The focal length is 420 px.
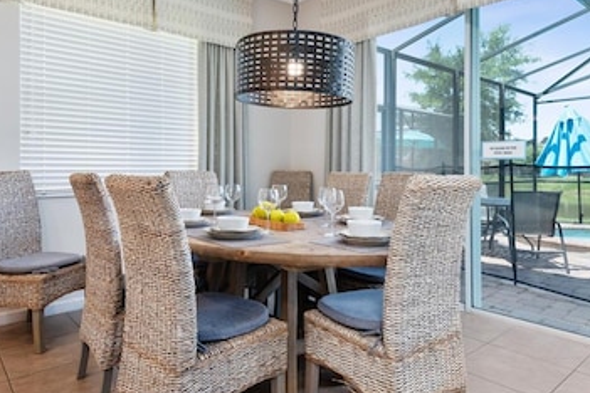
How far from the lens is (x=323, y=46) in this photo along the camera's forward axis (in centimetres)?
201

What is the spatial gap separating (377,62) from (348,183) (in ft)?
4.48

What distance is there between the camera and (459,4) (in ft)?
9.81

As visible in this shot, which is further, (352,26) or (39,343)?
(352,26)

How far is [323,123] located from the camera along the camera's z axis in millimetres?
4261

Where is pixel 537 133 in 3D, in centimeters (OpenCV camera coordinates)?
(178, -48, 313)

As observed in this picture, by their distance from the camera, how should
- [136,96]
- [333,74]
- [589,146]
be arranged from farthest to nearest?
1. [136,96]
2. [589,146]
3. [333,74]

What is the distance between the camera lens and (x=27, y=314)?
119 inches

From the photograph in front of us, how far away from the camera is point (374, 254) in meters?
1.61

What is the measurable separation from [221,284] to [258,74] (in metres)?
1.24

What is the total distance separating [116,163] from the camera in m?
3.49

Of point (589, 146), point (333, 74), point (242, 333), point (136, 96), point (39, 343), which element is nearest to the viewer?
point (242, 333)

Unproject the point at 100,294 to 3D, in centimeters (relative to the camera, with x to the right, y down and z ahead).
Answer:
(-87, 43, 190)

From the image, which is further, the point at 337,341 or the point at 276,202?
the point at 276,202

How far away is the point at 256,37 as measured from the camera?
2030mm

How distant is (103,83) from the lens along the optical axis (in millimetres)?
3376

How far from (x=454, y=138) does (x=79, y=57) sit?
10.0 feet

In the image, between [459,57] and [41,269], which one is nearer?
[41,269]

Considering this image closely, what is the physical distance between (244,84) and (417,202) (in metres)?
1.12

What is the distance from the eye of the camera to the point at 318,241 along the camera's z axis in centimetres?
189

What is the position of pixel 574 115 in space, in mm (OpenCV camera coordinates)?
(1966, -587, 2989)

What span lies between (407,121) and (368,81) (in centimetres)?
51

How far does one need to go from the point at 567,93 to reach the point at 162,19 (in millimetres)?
3196
